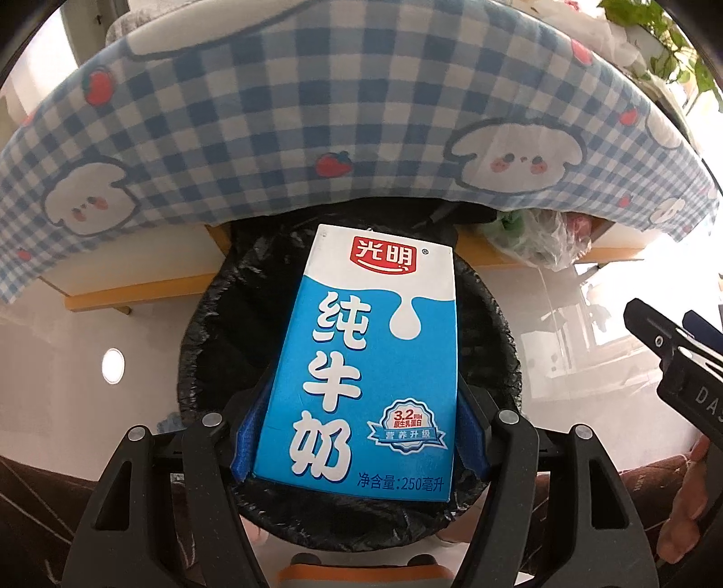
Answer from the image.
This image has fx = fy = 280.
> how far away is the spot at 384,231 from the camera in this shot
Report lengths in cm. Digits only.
23.6
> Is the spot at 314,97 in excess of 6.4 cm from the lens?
yes
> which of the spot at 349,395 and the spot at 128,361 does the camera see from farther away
spot at 128,361
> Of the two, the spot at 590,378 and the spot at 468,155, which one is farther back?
spot at 590,378
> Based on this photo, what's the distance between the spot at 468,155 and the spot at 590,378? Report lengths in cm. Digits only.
63.5
